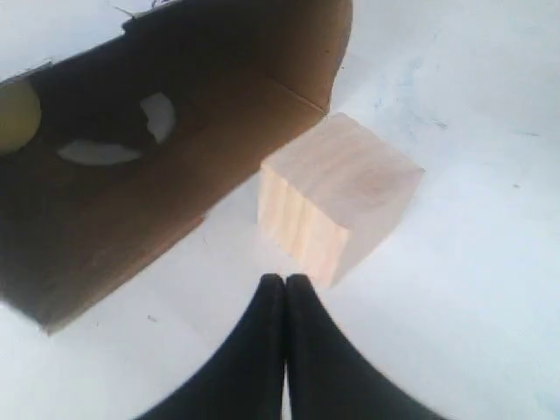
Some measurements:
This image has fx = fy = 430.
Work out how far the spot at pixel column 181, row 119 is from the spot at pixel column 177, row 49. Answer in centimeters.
about 9.1 cm

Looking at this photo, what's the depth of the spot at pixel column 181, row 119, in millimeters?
about 332 mm

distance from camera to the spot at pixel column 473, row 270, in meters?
about 0.260 m

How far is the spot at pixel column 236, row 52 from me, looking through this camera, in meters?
about 0.375 m

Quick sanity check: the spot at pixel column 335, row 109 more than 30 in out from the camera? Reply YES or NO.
NO

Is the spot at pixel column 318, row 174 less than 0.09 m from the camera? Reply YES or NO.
NO

